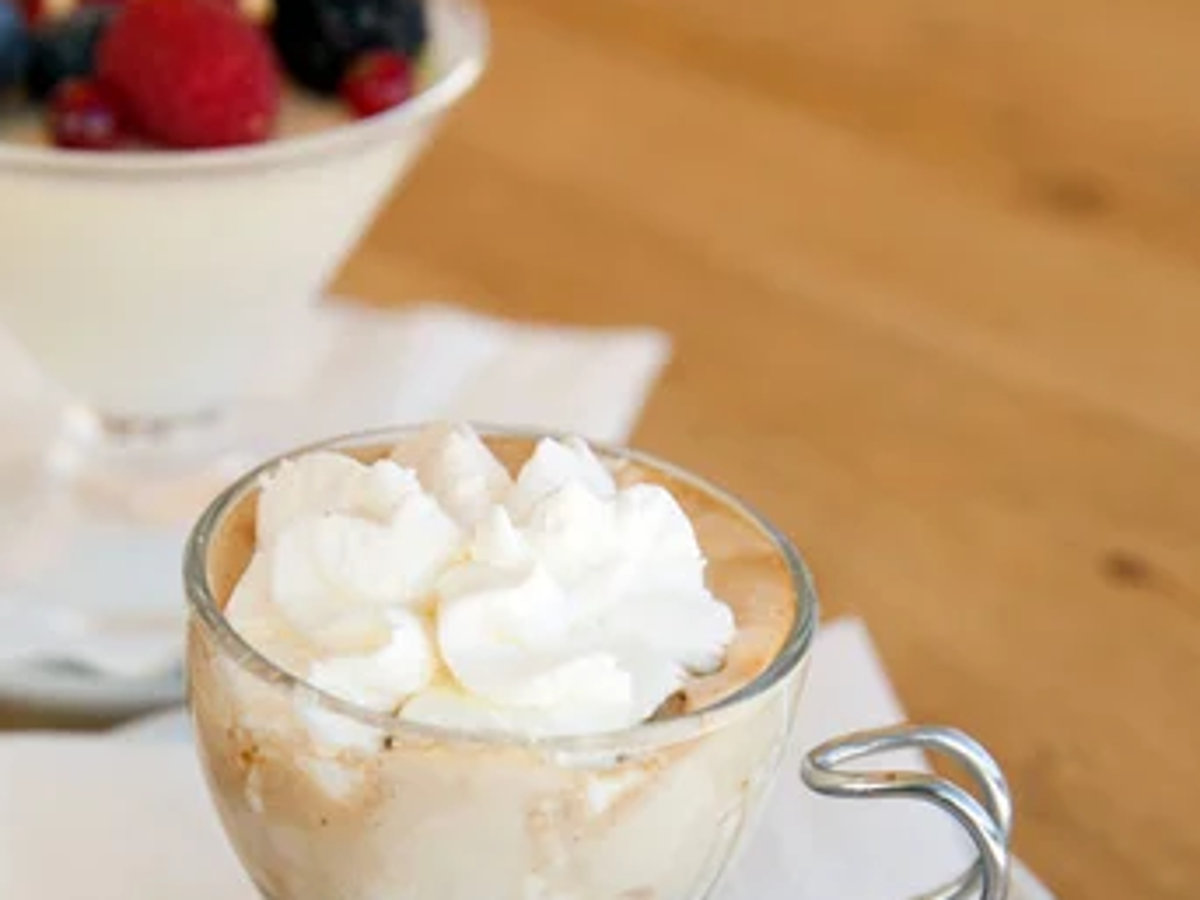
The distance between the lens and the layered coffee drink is 38.9 cm.
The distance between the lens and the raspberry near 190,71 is 54.4 cm.
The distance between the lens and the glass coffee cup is 39.7 cm.
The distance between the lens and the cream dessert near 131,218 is 54.6 cm.
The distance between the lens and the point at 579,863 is 39.9 cm.
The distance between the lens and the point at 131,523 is 58.6 cm.
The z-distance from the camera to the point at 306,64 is 57.4 cm.
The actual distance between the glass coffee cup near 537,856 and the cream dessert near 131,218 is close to 18.8 cm.
